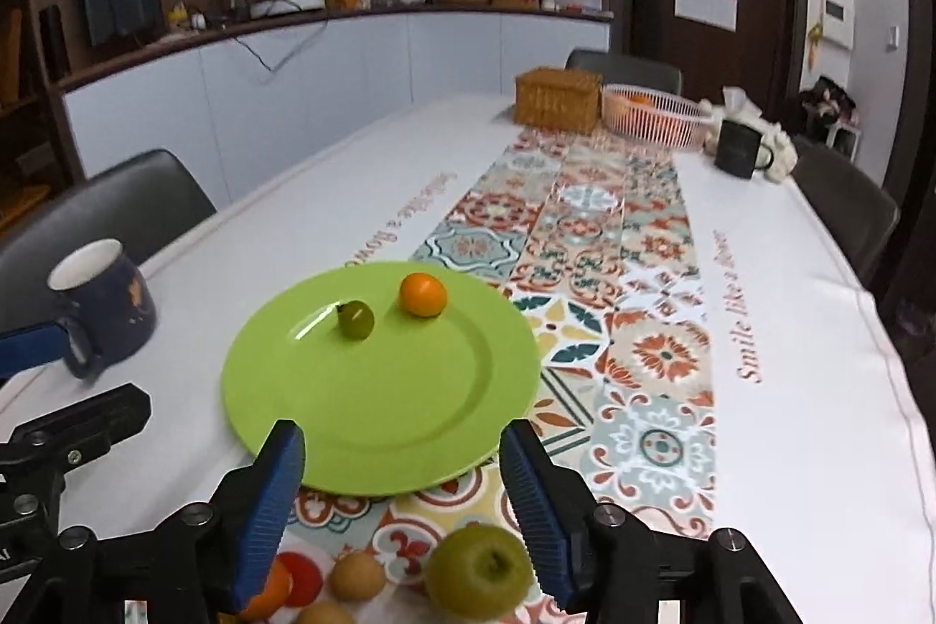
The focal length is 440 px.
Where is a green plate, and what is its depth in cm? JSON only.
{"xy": [401, 410], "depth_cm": 28.2}
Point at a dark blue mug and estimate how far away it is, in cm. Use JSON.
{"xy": [102, 293], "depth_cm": 30.0}
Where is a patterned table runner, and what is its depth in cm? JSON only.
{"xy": [576, 228], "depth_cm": 46.6}
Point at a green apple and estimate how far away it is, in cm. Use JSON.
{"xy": [476, 575], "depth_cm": 16.1}
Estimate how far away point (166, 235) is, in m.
0.529
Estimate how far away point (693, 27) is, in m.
1.463
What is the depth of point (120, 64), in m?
0.727
